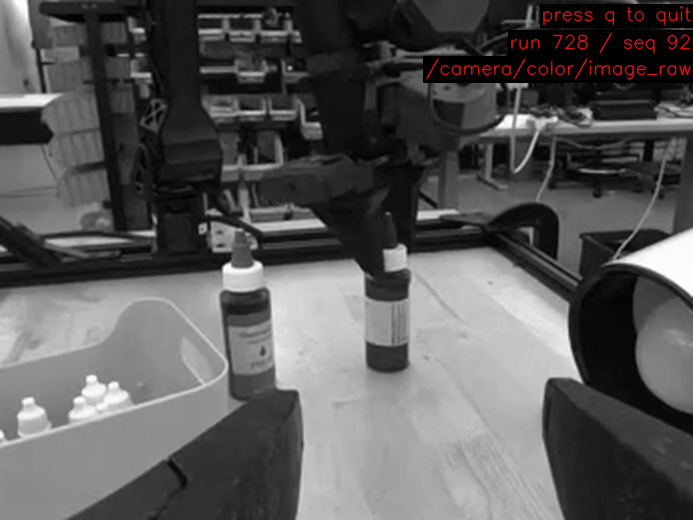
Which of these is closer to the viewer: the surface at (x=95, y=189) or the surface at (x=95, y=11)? the surface at (x=95, y=11)
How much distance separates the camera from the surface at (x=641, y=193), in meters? 3.66 metres
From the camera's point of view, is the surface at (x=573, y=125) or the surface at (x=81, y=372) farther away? the surface at (x=573, y=125)
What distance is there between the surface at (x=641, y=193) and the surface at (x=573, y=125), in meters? 1.53 metres
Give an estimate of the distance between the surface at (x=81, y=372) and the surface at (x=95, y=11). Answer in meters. 2.17 metres
